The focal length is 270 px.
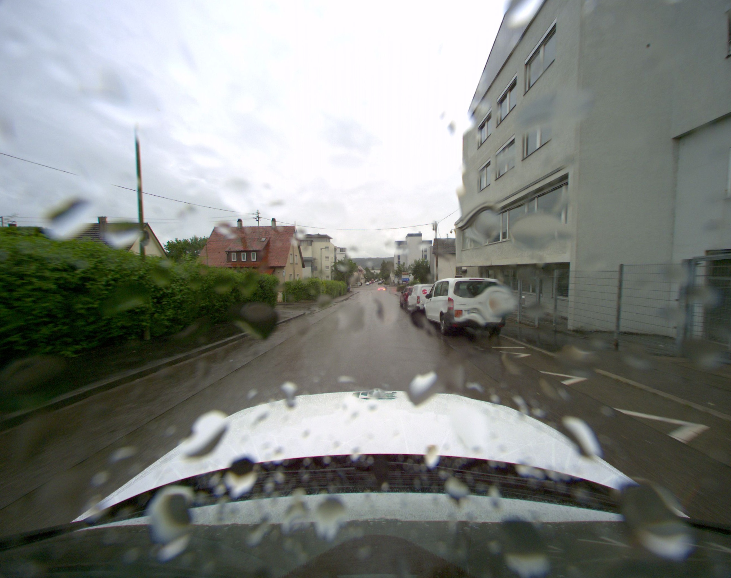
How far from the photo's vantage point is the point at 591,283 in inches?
412

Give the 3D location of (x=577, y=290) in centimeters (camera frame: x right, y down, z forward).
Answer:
(803, 13, 1064)

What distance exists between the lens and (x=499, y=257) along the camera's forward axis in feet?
58.7

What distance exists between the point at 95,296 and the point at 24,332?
1209mm

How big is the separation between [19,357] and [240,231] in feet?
105

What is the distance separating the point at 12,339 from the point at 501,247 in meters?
19.7

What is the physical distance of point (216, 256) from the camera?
32245 mm

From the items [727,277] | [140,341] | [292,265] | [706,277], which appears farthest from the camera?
[292,265]

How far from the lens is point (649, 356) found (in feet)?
19.6

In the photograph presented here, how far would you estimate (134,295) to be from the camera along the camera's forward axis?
22.1 feet

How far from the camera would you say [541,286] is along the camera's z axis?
10.9m

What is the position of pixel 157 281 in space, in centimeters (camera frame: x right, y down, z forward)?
(-592, -15, 761)

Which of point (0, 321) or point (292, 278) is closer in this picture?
point (0, 321)

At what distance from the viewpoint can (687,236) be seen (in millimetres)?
9268

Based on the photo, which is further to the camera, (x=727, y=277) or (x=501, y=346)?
(x=727, y=277)

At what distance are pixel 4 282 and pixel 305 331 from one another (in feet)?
22.5

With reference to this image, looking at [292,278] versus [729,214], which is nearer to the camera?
[729,214]

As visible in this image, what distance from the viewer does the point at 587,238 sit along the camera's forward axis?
10.4 meters

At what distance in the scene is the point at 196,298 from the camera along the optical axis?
9.04 meters

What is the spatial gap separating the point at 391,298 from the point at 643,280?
1662 inches

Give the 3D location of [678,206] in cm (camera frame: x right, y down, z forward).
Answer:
(1070, -277, 952)

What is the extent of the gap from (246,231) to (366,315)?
26.3m

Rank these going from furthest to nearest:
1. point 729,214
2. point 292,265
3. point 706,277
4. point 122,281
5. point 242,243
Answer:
point 292,265 > point 242,243 > point 706,277 > point 729,214 > point 122,281
